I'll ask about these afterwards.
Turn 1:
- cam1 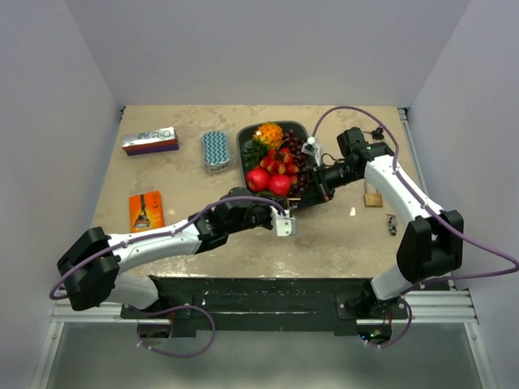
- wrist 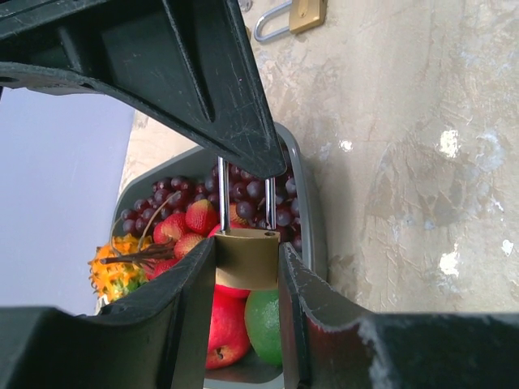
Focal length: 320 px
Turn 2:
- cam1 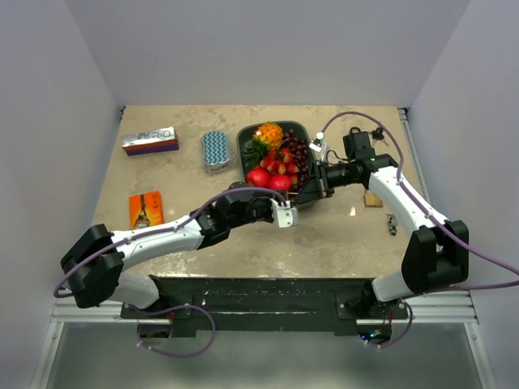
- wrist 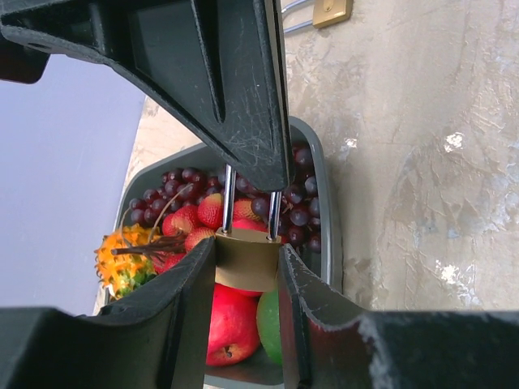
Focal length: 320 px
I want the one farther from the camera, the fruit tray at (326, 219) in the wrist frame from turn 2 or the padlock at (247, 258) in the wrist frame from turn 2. The farther one is the fruit tray.
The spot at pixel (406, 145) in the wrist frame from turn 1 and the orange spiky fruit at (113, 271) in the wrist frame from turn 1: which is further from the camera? The orange spiky fruit at (113, 271) in the wrist frame from turn 1.
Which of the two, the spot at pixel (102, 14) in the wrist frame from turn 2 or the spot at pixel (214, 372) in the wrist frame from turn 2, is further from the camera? The spot at pixel (214, 372) in the wrist frame from turn 2, I'd say.
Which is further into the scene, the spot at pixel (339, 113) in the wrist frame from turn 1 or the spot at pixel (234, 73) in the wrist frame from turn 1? The spot at pixel (339, 113) in the wrist frame from turn 1 lies farther out.
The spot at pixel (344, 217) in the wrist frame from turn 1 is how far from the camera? Roughly 30.9 centimetres.
